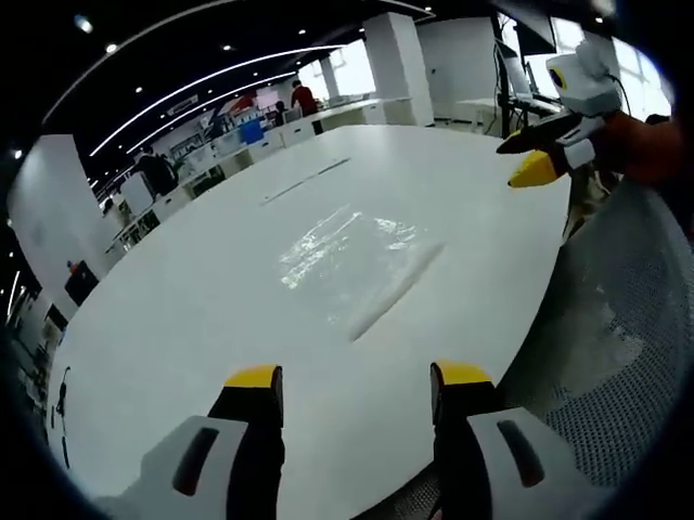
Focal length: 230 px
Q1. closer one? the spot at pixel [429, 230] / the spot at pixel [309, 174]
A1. spot at pixel [429, 230]

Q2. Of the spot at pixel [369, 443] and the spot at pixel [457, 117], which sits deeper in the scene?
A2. spot at pixel [457, 117]

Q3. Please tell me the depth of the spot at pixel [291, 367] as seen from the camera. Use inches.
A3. 8.0

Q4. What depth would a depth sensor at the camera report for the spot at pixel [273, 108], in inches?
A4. 151.7

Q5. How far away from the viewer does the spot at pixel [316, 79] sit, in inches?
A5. 191.2

